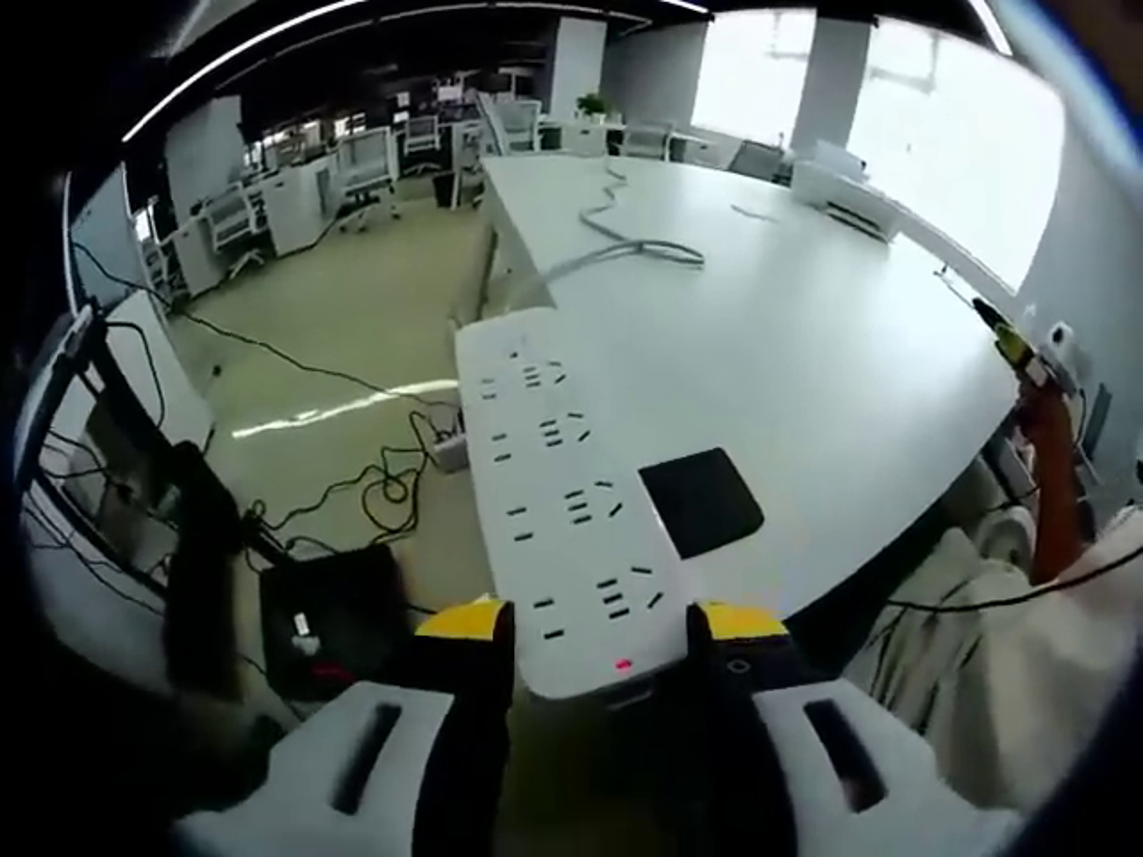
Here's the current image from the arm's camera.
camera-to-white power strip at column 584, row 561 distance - 14.2 centimetres
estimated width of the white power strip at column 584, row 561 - 7.2 centimetres
